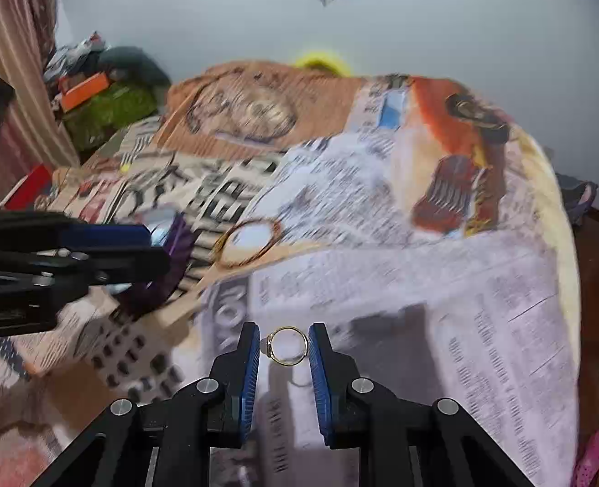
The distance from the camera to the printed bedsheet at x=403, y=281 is 18.3 centimeters.
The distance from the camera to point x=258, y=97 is 50.9 centimeters.
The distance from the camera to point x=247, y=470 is 9.9 centimeters.
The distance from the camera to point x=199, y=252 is 24.4 centimeters.
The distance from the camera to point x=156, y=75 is 125.7 centimeters.
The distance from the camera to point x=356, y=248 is 19.8 centimeters.
